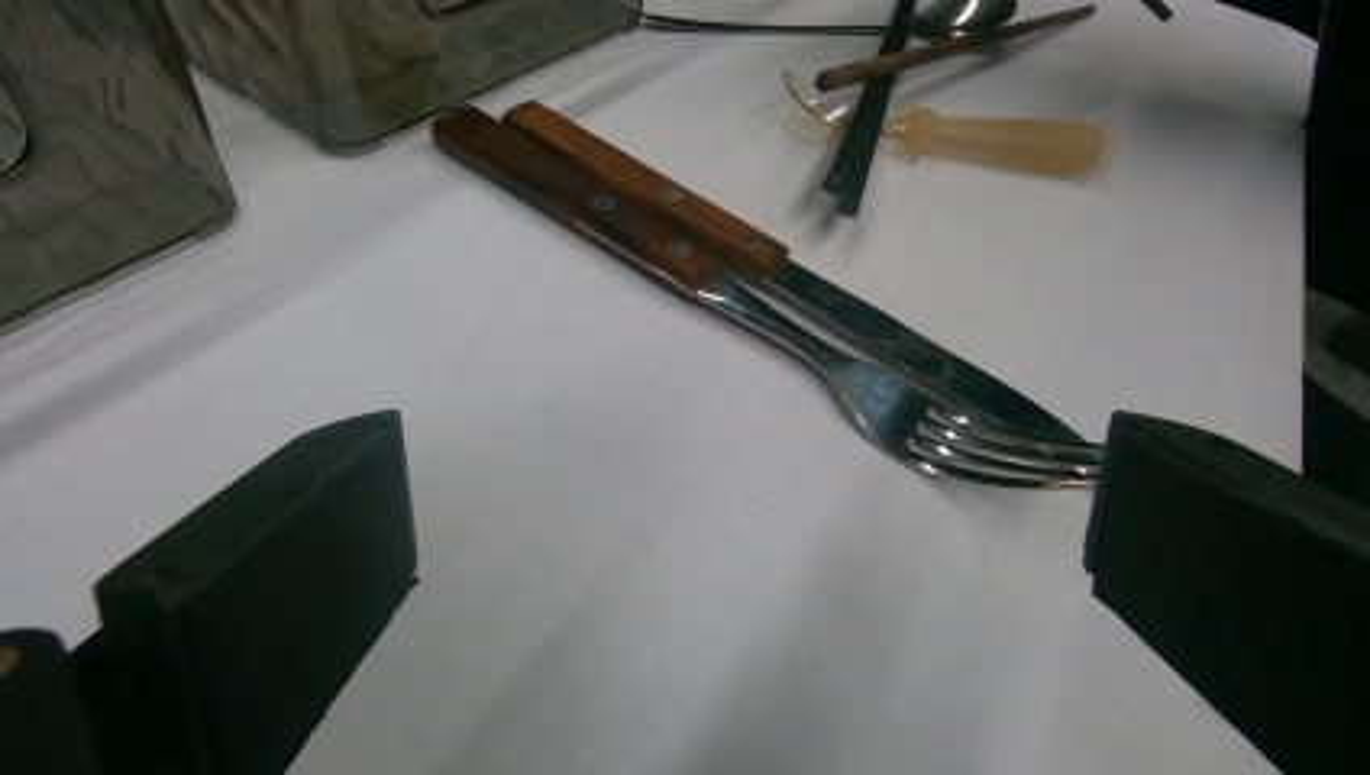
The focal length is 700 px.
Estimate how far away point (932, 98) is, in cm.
29.0
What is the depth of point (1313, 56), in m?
0.399
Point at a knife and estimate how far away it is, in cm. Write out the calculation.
Location: (945, 376)
Endpoints: (511, 110), (1058, 442)
Apparent size = sqrt((1058 - 511)^2 + (442 - 110)^2) = 640 px
Physical size: about 18.0 cm
Depth = focal length * physical size / apparent size = 700 * 18.0 / 640 = 19.7 cm
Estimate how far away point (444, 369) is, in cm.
16.3
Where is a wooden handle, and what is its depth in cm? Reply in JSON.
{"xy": [754, 253], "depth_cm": 19.1}
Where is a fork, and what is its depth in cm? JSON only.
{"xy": [886, 408], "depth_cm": 17.2}
